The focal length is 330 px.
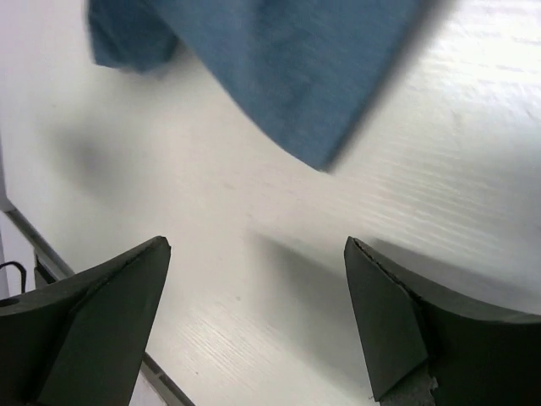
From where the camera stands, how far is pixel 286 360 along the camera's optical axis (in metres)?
0.212

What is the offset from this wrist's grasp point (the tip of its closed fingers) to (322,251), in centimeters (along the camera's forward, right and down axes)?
(3.0, 3.4, 0.7)

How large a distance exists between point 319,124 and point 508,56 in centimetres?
7.9

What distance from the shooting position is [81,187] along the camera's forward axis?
0.380m

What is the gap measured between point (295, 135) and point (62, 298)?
0.426ft

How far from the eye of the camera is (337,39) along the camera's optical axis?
15.2 centimetres

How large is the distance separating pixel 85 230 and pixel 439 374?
0.413m

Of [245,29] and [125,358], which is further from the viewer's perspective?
[245,29]

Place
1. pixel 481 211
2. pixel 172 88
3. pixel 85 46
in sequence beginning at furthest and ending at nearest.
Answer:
pixel 85 46 > pixel 172 88 > pixel 481 211

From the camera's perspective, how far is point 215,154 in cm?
22.2

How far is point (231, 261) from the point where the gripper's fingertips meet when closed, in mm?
86

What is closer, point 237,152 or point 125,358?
point 125,358

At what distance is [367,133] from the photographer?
0.153m

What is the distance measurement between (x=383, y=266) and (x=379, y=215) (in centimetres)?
5.2

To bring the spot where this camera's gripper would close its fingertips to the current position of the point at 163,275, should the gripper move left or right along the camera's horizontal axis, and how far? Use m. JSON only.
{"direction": "left", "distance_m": 0.040}

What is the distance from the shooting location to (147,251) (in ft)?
0.407

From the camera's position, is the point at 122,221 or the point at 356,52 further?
the point at 122,221

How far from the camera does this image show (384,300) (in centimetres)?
10.1

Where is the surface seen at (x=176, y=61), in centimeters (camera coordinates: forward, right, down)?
(23.2, -6.7, -10.3)

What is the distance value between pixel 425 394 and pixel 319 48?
0.476 feet

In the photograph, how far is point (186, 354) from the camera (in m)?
0.289

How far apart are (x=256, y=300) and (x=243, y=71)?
0.142 m

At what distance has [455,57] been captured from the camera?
0.125 meters

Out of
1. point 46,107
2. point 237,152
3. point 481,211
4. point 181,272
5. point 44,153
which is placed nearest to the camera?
point 481,211

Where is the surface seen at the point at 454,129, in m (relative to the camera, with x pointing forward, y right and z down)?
(0.129, 0.072, -0.031)

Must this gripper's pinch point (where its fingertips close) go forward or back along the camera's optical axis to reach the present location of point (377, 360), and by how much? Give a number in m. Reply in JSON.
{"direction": "back", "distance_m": 0.042}

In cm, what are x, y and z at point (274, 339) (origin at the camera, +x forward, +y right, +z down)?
(21.5, 0.2, 8.6)
